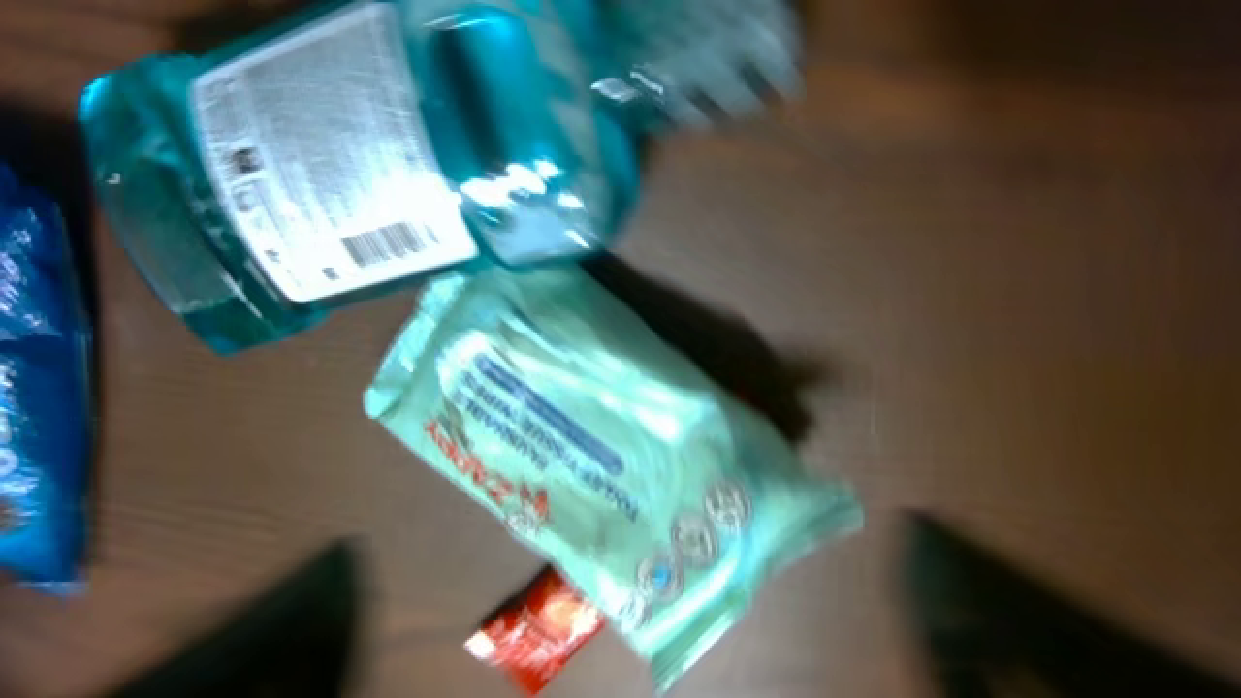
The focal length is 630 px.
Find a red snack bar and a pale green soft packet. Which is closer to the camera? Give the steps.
Red snack bar: pixel (528, 640), depth ≈ 23.1 cm
Pale green soft packet: pixel (532, 390), depth ≈ 17.1 cm
Depths: 17.1 < 23.1
Closer to the camera: pale green soft packet
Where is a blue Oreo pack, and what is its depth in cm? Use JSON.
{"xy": [45, 326], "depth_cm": 20.5}
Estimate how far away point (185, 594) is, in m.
0.28
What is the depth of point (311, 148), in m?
0.14
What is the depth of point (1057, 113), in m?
0.14
